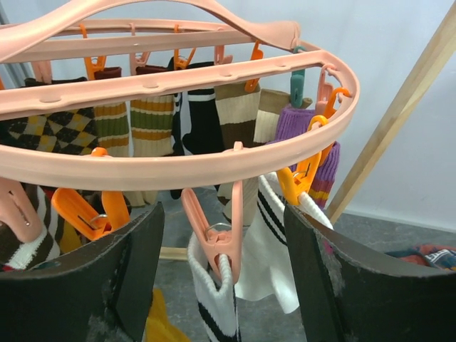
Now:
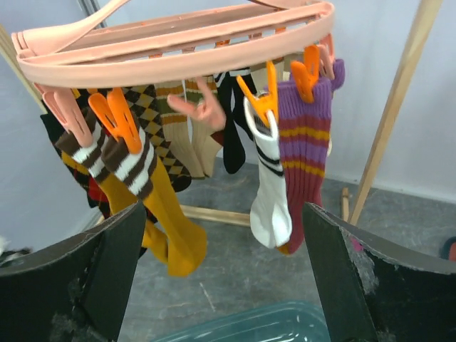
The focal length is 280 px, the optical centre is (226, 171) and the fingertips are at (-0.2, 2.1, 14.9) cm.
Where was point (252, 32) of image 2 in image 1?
[255, 77]
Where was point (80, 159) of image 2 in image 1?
[20, 263]
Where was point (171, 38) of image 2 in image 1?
[162, 79]
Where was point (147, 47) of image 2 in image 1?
[132, 91]
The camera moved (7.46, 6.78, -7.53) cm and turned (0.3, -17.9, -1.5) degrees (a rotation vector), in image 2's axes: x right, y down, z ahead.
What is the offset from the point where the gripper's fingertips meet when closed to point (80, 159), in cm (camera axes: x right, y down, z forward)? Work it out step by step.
Match in image 1: (20, 263)
Lens distortion: small
Without the rotation = (20, 263) rotated by (-0.3, 17.9, 1.5) degrees = (131, 247)
Disparity in y = 247 - 159 = 88 px
Pixels from centre = 247 - 171 = 76 px
Depth = (focal length · move down - pixels from centre · move ahead) / disparity = (280 · 6.78 - 76 · (-7.53)) / 88 = (1898.4 - (-572.28)) / 88 = 2470.68 / 88 = 28.1 cm
Right of the camera ≈ -14.9 cm
Down from the camera ≈ -1.3 cm
From the fingertips = (right, down, depth) - fingertips = (-14.9, -1.3, 28.1) - (-0.2, 2.1, 14.9) = (-14.7, -3.4, 13.2) cm
Between the fingers? no
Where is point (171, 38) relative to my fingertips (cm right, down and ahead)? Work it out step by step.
Match in image 1: (162, 79)
Lens distortion: small
Without the rotation = (162, 79) rotated by (-0.3, 17.9, 1.5) degrees = (253, 82)
Disparity in x = 253 - 171 = 82 px
Pixels from centre = 253 - 226 = 27 px
Depth = (focal length · move right - pixels from centre · move ahead) / disparity = (280 · 7.46 - 27 · (-7.53)) / 82 = (2088.8 - (-203.31)) / 82 = 2292.11 / 82 = 28.0 cm
Right of the camera ≈ -5.6 cm
Down from the camera ≈ -13.4 cm
From the fingertips = (right, down, depth) - fingertips = (-5.6, -13.4, 28.0) - (-0.2, 2.1, 14.9) = (-5.4, -15.5, 13.1) cm
Between the fingers? no
